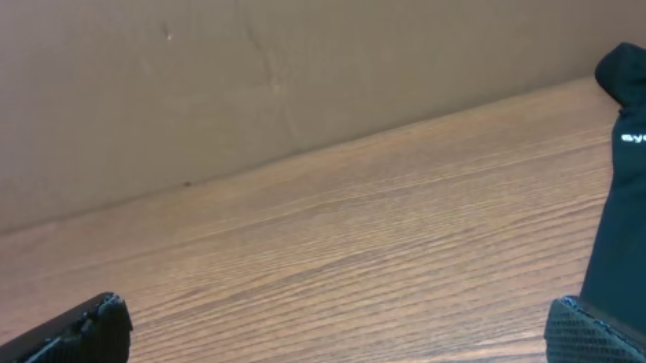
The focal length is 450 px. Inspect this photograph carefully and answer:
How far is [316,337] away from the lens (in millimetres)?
345

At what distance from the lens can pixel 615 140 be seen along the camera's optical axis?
1.374 feet

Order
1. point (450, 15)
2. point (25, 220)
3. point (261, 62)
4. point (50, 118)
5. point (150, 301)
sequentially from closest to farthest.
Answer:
point (150, 301)
point (450, 15)
point (261, 62)
point (50, 118)
point (25, 220)

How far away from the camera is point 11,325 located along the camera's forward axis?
507 millimetres

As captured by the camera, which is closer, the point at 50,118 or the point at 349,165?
the point at 349,165

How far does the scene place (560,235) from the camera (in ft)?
1.147

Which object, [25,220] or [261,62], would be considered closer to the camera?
[261,62]

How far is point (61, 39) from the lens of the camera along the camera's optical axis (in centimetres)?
56.8

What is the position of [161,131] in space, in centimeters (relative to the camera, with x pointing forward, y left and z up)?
(64.3, 23.1, 7.3)

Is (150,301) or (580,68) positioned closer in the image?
(150,301)

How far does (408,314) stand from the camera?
33.5 centimetres

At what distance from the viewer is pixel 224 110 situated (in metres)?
0.621

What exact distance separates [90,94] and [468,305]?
554 millimetres

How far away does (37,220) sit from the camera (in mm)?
750

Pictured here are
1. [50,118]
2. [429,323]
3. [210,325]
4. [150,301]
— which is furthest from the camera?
[50,118]

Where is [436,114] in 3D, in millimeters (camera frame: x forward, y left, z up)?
(617, -159, 94)

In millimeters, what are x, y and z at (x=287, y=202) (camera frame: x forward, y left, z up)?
(543, 42, -25)

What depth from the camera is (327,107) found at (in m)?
0.615

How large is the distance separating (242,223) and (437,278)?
0.260 metres

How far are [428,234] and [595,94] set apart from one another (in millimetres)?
305

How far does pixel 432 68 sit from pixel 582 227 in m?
0.303

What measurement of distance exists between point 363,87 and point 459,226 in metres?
0.267

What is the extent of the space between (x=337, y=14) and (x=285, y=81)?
0.372 ft
